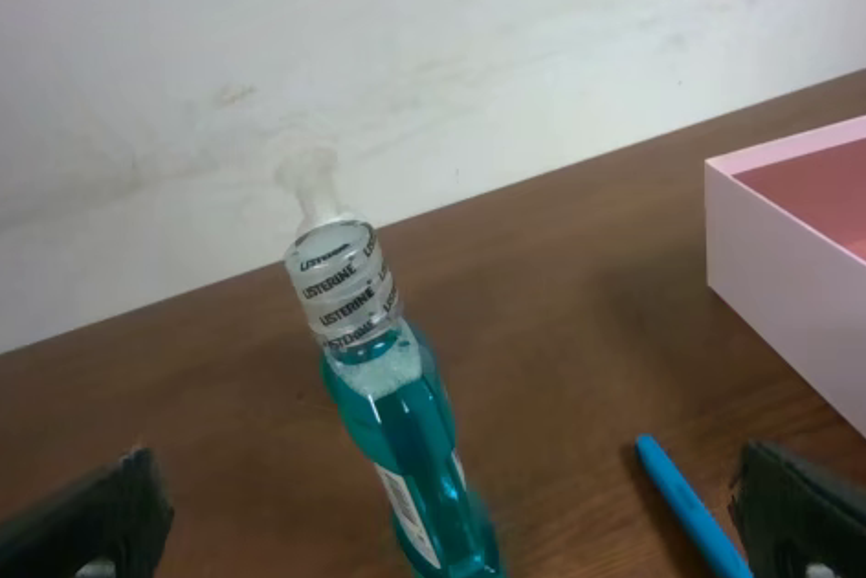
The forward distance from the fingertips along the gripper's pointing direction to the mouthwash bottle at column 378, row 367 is 0.088 meters.
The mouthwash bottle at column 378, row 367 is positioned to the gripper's left.
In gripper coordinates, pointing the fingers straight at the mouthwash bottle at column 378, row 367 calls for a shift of 0.025 meters to the left and 0.043 meters down.
